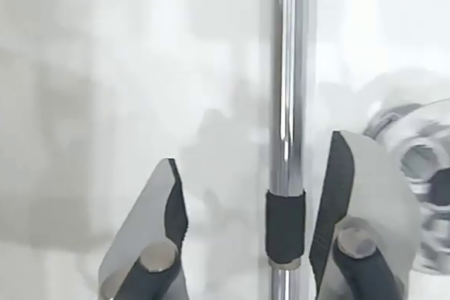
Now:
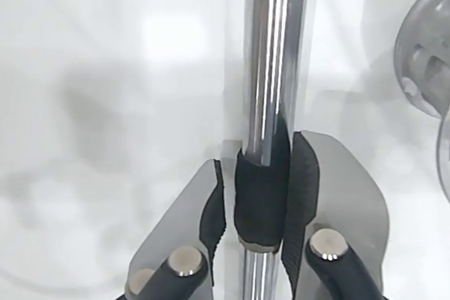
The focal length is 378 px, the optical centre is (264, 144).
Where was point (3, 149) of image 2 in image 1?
[121, 185]
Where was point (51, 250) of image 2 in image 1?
hidden
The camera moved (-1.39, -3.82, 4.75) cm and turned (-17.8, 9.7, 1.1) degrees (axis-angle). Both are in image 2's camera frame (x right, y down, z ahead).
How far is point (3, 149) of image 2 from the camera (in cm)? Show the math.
In image 1: (121, 185)
Lens distortion: small
With the camera's turn undone = (121, 185) rotated by (17.8, -9.7, -1.1) degrees = (39, 68)
Shift in y = 68 - 149 = -81 px
Pixels from centre = 68 - 144 = -76 px
Depth = (focal length * move down - pixels from centre * move ahead) / shift = (378 * (-3.82) - (-76) * 4.75) / (-81) = (-1443.96 - (-361)) / (-81) = -1082.96 / (-81) = 13.4 cm
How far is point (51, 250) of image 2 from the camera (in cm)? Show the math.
In image 1: hidden, so can't triangulate
Estimated depth ≈ 16.5 cm
